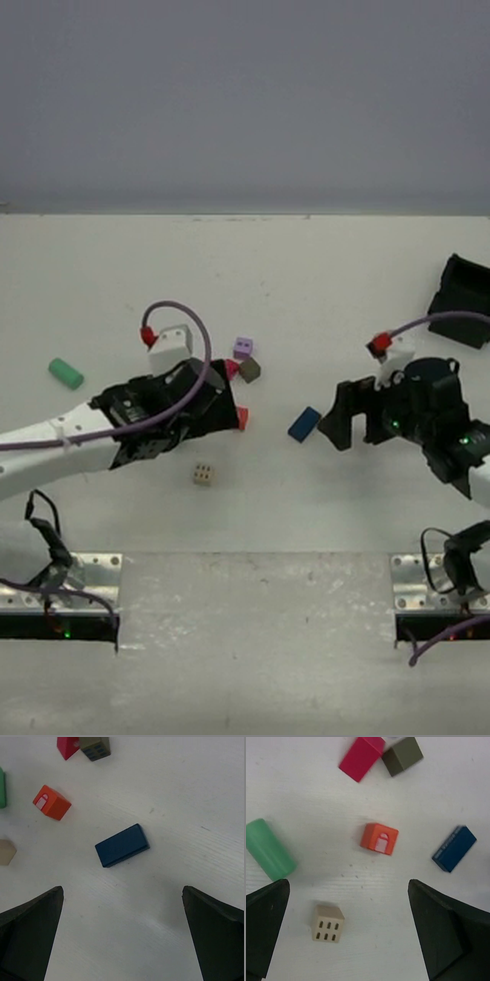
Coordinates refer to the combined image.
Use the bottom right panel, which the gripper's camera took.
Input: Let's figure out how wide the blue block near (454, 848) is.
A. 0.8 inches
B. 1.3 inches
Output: B. 1.3 inches
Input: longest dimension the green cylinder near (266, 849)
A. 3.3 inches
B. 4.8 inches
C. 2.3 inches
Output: C. 2.3 inches
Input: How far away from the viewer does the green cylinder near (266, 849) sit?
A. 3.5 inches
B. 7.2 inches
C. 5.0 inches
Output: B. 7.2 inches
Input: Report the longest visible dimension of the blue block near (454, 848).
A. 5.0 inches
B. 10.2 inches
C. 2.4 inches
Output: C. 2.4 inches
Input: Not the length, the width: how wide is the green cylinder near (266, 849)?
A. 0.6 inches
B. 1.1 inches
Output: B. 1.1 inches
